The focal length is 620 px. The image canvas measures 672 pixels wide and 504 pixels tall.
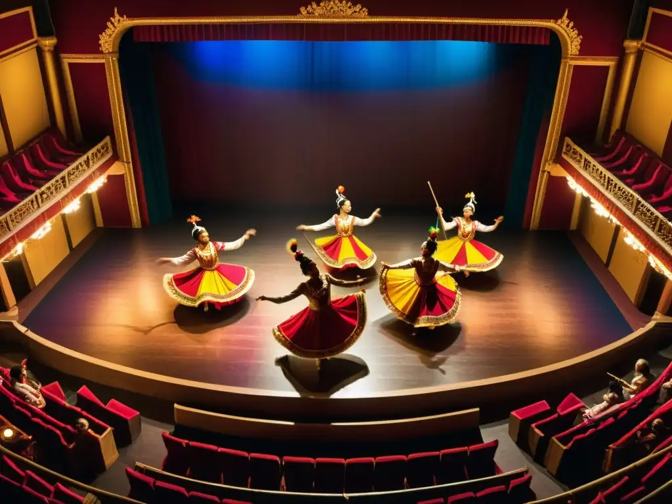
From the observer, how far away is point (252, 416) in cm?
659

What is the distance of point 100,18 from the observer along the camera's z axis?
27.4 ft

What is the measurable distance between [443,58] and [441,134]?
117cm

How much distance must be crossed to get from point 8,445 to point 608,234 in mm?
7845

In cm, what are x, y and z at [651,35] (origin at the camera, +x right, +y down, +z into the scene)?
(404, -278, 802)

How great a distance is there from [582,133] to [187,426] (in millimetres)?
6673

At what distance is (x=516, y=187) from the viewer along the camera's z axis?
973 centimetres

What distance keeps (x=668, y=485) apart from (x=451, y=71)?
261 inches

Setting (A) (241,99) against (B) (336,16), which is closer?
(B) (336,16)

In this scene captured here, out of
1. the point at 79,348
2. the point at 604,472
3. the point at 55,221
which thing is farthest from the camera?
the point at 55,221

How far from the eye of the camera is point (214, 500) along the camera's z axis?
5.24 meters

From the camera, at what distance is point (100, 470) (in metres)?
6.07

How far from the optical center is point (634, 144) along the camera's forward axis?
26.8ft

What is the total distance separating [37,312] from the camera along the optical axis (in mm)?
7875

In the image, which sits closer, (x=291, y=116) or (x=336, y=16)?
(x=336, y=16)

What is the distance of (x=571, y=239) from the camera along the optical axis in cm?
962

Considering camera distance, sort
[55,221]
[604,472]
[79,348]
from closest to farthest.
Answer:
[604,472]
[79,348]
[55,221]

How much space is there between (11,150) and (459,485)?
6694 millimetres

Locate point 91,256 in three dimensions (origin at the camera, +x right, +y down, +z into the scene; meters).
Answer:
(-3.56, 0.07, 9.10)

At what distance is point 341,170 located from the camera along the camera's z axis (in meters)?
10.3

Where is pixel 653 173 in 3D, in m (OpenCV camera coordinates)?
(3.86, -0.95, 7.60)

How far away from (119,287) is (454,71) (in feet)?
19.0

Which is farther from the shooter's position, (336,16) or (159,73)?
(159,73)
